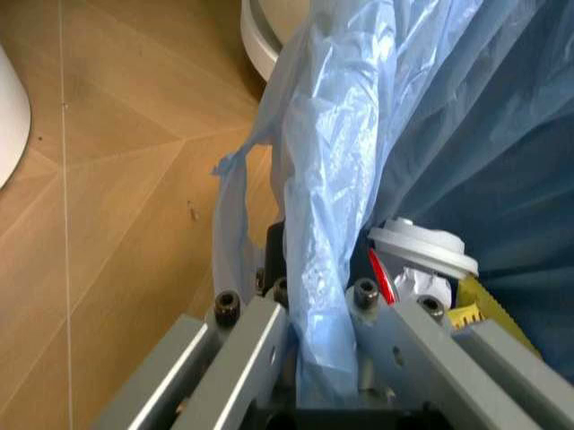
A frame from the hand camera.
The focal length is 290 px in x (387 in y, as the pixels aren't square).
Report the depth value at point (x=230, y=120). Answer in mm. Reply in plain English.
From the lens, point (x=230, y=120) is about 587 millimeters away.
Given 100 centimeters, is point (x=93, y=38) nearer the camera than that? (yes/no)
Yes.
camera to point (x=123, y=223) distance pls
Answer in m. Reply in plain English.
The z-distance from the camera to point (x=123, y=223) is 0.471 meters.
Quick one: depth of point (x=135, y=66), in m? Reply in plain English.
The distance between the lens and point (x=135, y=66) is 0.600 meters.
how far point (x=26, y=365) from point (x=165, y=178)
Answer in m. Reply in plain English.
Measured in 3D, the distance from point (x=26, y=365) to point (x=165, y=178) is 0.271 meters.
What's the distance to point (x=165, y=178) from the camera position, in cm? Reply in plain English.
In camera coordinates, point (x=165, y=178) has a depth of 51.4 centimeters.
